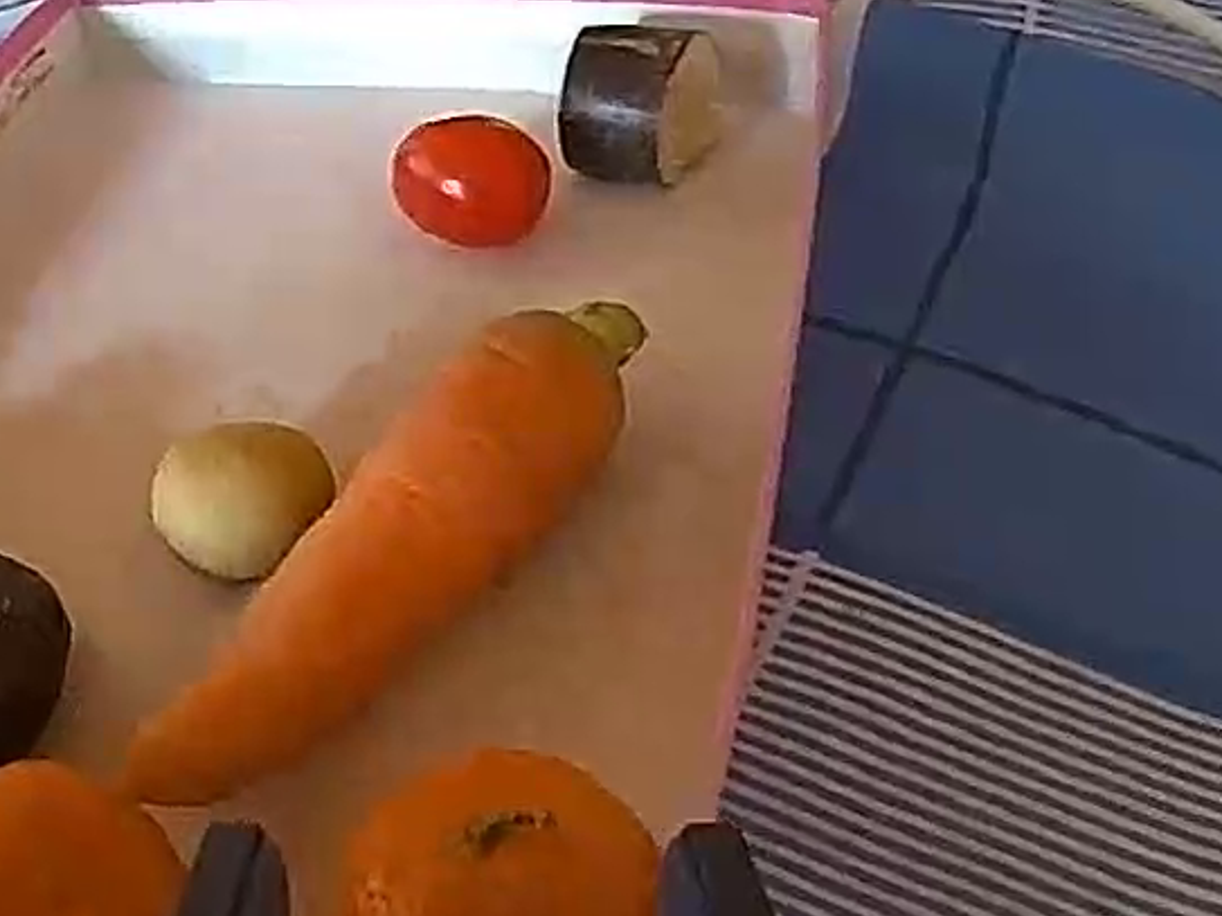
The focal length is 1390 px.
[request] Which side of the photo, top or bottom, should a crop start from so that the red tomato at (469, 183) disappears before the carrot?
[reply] top
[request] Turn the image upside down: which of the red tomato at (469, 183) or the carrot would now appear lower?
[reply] the red tomato
